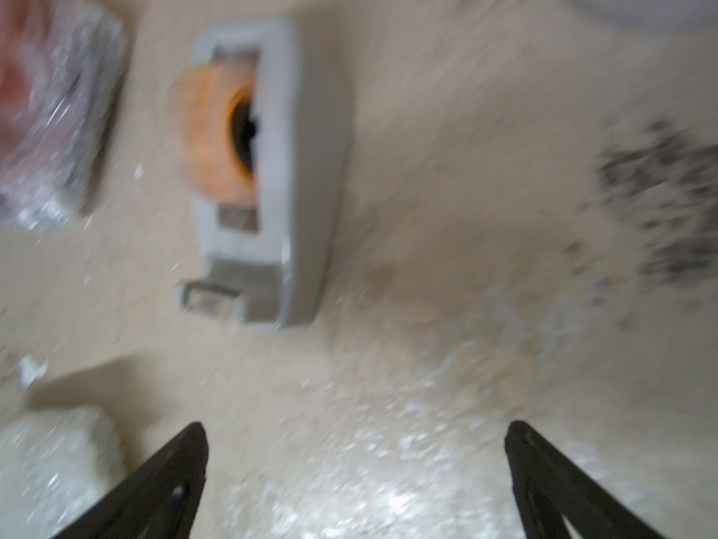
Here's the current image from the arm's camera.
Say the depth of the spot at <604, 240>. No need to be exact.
Depth: 12 centimeters.
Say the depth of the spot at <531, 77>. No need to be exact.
Depth: 13 centimeters.
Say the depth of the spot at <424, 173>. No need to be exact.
Depth: 14 centimeters.
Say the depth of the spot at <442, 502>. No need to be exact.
Depth: 13 centimeters.
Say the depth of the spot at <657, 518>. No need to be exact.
Depth: 11 centimeters.
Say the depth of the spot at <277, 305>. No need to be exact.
Depth: 13 centimeters.
